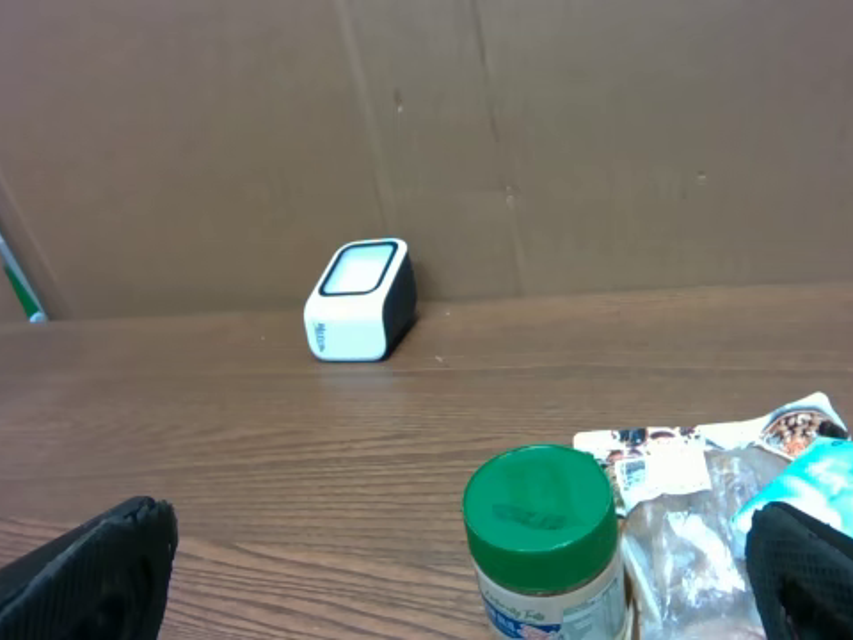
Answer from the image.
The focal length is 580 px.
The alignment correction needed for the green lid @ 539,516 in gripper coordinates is 26 mm to the right and 100 mm down.
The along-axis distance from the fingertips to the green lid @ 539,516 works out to 108 mm.
